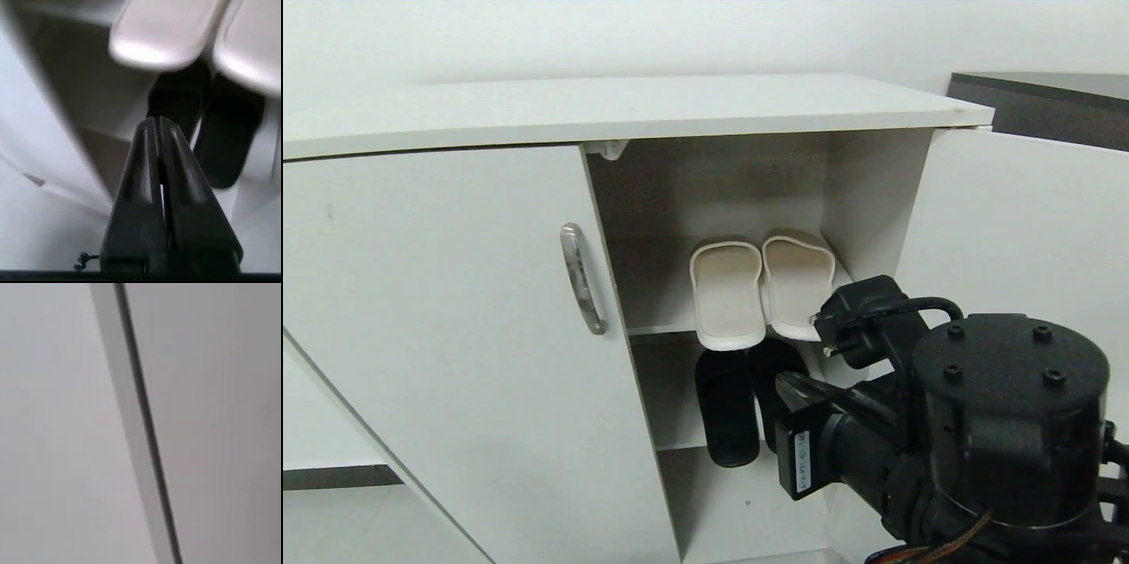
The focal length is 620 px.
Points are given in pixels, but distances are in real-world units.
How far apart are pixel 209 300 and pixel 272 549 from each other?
145 mm

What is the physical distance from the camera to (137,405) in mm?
287

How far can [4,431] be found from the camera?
697 millimetres

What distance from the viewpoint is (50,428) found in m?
0.69

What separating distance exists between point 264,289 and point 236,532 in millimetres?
134

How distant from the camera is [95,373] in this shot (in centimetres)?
64.3

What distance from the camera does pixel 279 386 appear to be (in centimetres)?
28.1

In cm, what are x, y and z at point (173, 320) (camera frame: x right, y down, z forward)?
(1.5, -4.2, 26.8)

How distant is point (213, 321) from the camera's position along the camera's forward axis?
0.27 m

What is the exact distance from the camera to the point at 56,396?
66.4 cm

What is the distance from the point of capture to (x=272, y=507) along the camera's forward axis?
0.32 meters

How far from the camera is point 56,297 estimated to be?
608 mm

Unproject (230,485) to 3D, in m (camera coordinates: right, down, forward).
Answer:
(0.045, 0.030, 0.314)

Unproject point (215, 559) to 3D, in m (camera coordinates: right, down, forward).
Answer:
(0.040, 0.074, 0.343)
